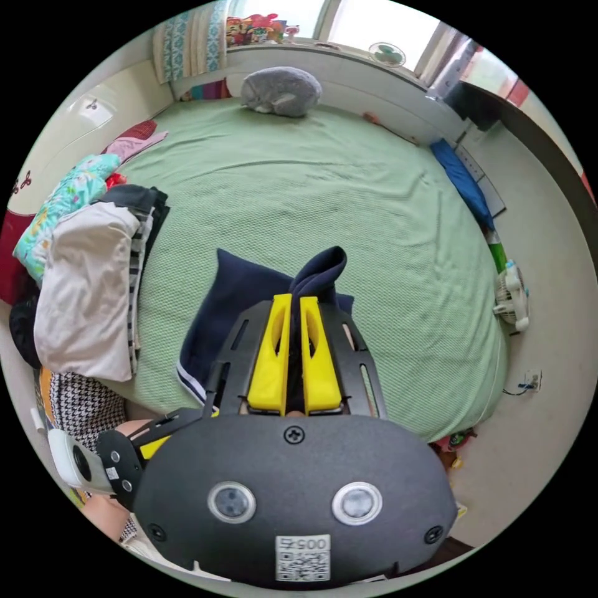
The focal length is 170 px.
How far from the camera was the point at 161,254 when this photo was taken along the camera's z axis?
0.306m

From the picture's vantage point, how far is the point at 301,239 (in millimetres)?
357

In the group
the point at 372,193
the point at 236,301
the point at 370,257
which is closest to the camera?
the point at 236,301

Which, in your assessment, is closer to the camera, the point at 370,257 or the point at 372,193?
the point at 370,257

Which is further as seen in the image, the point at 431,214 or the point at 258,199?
the point at 431,214

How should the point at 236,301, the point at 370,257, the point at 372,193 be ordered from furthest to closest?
the point at 372,193, the point at 370,257, the point at 236,301

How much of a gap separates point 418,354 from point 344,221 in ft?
1.161

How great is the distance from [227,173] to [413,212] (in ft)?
1.871

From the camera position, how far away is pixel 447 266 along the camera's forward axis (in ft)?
1.339

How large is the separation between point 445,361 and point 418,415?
5.96 inches

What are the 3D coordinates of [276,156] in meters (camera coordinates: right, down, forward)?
(-0.075, -0.461, 0.427)

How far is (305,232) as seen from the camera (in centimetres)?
36.3

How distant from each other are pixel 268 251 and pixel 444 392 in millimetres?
550

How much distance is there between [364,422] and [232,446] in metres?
0.044

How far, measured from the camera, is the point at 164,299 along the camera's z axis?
0.291 metres

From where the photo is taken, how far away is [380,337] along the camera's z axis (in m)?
0.322

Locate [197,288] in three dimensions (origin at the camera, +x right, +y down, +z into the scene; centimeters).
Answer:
(-20.3, -3.0, 30.4)

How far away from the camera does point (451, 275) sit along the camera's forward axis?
15.87 inches

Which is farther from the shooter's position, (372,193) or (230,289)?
(372,193)

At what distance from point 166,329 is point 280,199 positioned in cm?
38.6

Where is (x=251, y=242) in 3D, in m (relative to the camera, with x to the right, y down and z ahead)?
(-0.104, -0.128, 0.341)

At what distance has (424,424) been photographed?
29.9cm

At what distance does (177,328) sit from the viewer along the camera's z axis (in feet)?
0.935
